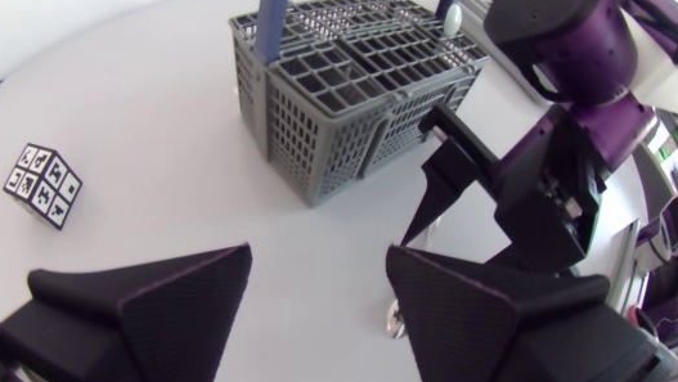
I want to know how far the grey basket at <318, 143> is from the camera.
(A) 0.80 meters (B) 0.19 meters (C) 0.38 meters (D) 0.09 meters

B

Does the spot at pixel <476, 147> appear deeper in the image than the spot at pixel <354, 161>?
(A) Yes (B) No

B

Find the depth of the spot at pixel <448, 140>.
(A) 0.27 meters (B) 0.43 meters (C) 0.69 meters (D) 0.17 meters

D

